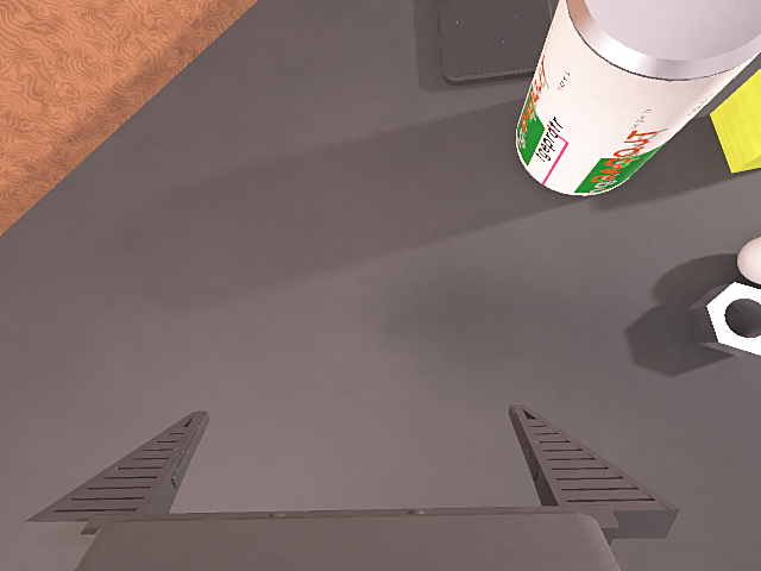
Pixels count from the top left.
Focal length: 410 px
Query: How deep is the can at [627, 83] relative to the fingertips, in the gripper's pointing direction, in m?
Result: 0.055 meters
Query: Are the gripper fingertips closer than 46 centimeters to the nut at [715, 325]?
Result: yes
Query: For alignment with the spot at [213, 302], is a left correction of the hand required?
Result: yes
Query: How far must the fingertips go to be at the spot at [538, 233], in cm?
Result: 15.8 centimeters
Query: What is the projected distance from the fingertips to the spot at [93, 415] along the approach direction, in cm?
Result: 8.2 centimeters
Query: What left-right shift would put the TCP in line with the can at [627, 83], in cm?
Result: right 9.8 centimeters
